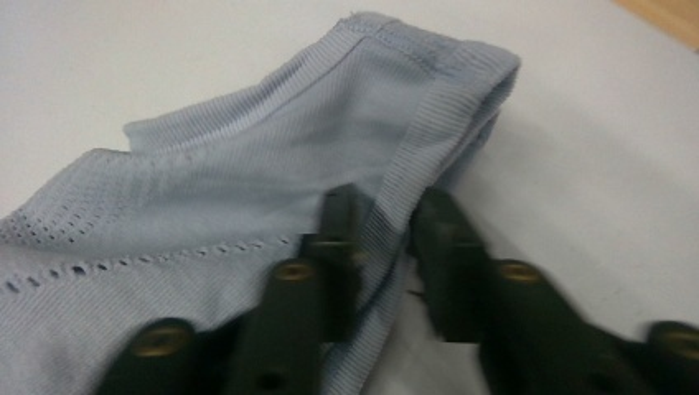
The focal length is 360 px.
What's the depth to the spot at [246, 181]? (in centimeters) Around 11.3 cm.
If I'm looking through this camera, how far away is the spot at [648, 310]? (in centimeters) About 11.1 cm.
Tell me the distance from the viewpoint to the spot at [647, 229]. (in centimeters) 11.8 cm, roughly.
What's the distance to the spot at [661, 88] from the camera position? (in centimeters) It's 13.4 cm away.
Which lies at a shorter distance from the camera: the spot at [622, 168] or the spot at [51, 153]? Should be the spot at [622, 168].
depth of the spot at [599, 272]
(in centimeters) It's roughly 11.5 cm from the lens.
